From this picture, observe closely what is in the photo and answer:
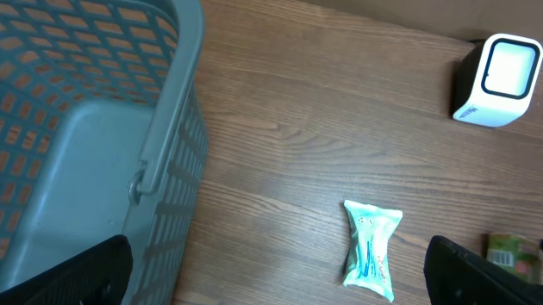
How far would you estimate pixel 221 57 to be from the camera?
508 mm

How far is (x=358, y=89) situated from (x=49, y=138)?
1.667 ft

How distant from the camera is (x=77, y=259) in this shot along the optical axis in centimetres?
7.5

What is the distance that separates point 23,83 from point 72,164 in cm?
14.0

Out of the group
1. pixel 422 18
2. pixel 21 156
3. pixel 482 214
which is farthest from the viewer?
pixel 422 18

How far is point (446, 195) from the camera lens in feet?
1.475

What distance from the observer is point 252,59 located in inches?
19.97

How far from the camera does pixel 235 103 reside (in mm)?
485

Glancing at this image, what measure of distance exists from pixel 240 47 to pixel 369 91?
247mm

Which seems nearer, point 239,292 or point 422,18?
point 239,292

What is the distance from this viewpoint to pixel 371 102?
0.488m

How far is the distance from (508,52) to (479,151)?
0.517 feet

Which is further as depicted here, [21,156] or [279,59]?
[279,59]

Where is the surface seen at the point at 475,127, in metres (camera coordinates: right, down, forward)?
(0.355, -0.044, 0.479)

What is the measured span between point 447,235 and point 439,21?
0.375 meters

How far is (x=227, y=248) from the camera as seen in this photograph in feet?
1.399

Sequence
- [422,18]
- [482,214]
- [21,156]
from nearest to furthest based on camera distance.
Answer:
[21,156] < [482,214] < [422,18]

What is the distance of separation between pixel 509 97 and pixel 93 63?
0.595 meters

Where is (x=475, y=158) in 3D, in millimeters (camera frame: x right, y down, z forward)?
(344, 9, 465)

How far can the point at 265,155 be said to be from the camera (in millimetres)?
463

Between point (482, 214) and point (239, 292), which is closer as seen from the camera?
point (239, 292)

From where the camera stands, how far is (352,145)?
469mm

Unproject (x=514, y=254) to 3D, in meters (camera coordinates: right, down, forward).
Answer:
(0.338, 0.142, 0.381)
